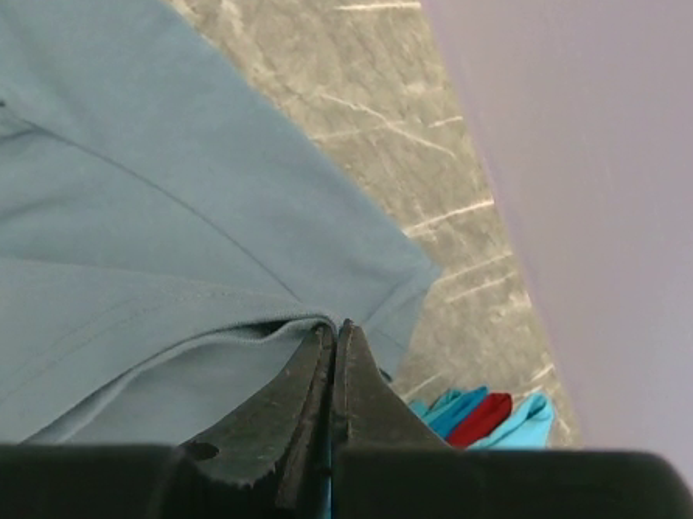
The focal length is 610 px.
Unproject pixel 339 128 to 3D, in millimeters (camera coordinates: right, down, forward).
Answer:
(-4, -81, 379)

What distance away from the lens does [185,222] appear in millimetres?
330

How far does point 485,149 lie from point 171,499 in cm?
43.0

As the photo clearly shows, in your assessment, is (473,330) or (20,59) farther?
(473,330)

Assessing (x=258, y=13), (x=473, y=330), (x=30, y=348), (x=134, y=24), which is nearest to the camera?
(x=30, y=348)

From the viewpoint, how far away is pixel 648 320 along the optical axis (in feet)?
1.347

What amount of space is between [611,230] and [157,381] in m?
0.290

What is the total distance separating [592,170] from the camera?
37.6cm

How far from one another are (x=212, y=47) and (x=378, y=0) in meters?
0.117

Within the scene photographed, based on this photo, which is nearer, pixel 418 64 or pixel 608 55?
pixel 608 55

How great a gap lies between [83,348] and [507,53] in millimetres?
293

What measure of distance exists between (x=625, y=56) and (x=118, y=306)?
0.937 ft

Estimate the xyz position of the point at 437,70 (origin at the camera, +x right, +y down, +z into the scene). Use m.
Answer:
(0.062, -0.129, 0.415)

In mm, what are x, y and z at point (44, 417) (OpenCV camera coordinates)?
(-135, 70, 272)

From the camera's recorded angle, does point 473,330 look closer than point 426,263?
No

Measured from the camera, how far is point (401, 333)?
421 mm

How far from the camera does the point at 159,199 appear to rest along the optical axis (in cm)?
32.1

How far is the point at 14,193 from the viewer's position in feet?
0.930

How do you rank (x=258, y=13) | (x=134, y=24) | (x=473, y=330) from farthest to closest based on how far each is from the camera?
(x=473, y=330) > (x=258, y=13) > (x=134, y=24)

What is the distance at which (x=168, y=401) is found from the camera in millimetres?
306

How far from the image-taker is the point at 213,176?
13.26 inches

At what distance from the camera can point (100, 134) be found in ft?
0.988

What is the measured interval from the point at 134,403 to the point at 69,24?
184 millimetres
